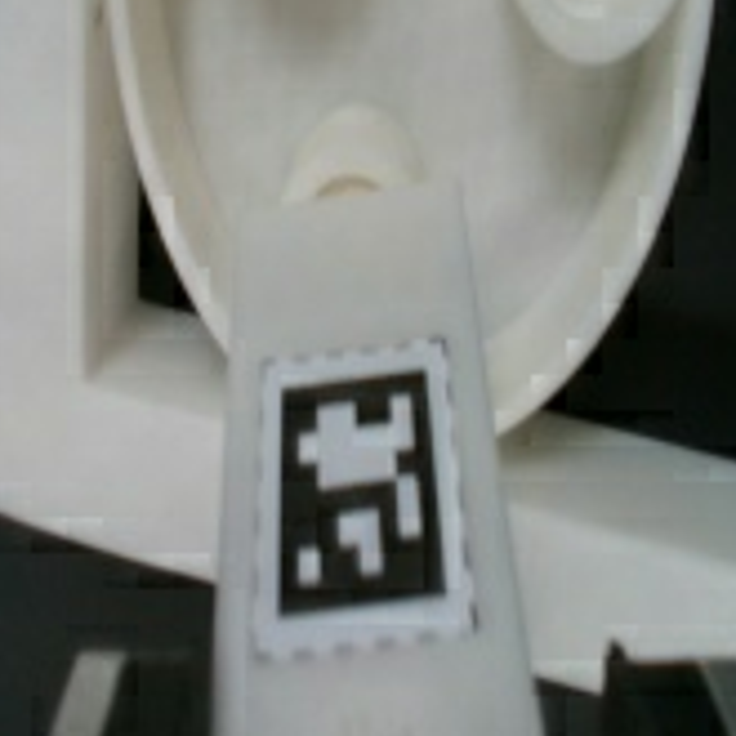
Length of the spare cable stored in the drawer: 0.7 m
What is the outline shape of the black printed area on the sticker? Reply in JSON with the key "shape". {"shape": "rectangle"}
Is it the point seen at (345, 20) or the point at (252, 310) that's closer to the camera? The point at (252, 310), by the look of it.
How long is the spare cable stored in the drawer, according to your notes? 0.7 m
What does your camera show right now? A blurry close-up shows a pale bar carrying a printed black-and-white square-patterned marker, in front of a white part with a curved rim, with dark areas behind.
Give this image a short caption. Black-and-white marker on a pale bar
